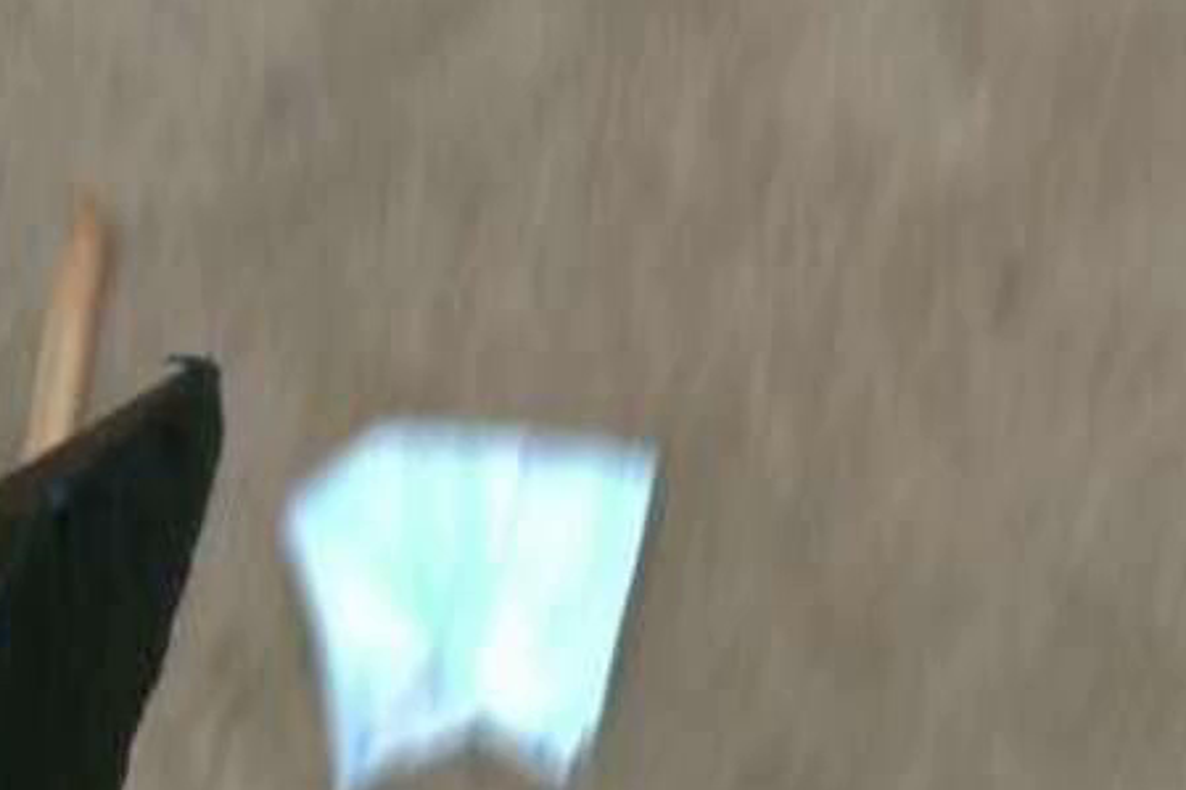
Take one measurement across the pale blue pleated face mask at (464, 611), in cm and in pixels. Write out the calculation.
Physical size ≈ 11.9 cm
Edges: (307, 611), (624, 611)
Apparent size = 624 - 307 = 317 px
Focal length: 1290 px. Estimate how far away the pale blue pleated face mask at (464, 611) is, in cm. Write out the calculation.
Distance from the camera = focal length × physical size / apparent size = 1290 × 11.9 / 317 = 48.4 cm
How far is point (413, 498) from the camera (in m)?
0.48
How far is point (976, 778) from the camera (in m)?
0.41
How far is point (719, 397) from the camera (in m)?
0.49
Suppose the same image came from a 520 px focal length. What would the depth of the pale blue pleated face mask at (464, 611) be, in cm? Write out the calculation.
Distance from the camera = focal length × physical size / apparent size = 520 × 11.9 / 317 = 19.5 cm
